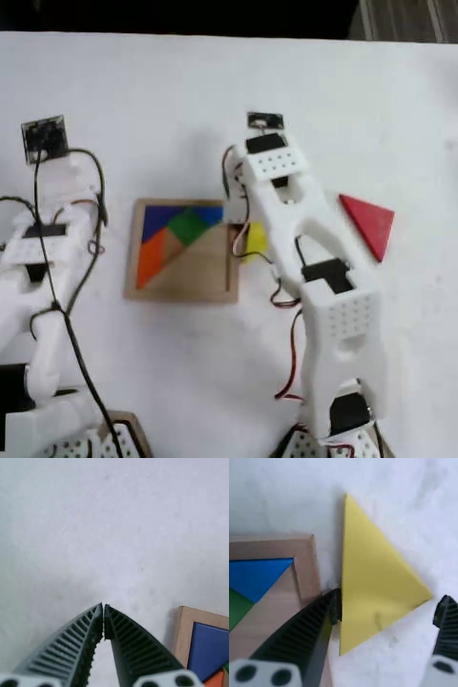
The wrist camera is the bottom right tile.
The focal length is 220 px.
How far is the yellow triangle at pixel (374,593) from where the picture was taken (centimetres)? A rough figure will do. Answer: 13 centimetres
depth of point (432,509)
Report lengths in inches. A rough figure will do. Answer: 4 inches
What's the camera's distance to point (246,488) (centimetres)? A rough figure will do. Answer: 11 centimetres
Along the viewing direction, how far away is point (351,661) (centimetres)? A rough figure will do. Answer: 16 centimetres
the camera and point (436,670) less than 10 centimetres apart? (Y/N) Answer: Y
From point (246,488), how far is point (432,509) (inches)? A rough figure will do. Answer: 4 inches
